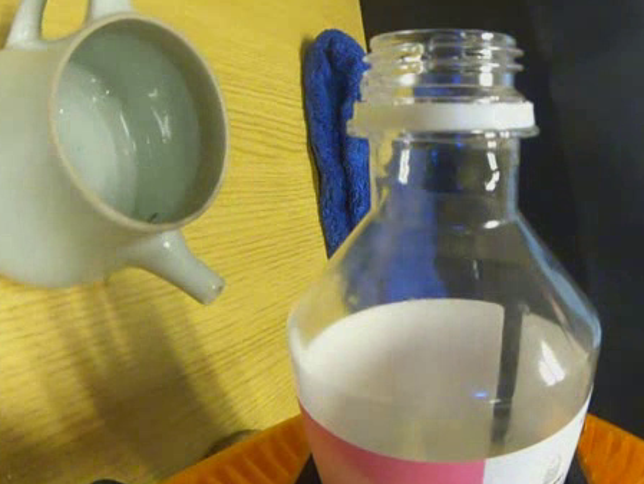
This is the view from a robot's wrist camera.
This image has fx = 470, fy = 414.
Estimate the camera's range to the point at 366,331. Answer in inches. About 3.2 in
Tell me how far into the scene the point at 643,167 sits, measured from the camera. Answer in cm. About 31.5 cm
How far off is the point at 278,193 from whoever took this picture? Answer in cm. About 27.1 cm
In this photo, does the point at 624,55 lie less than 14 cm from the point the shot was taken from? Nope
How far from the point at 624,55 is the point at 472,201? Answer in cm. About 36.2 cm
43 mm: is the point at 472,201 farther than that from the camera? Yep
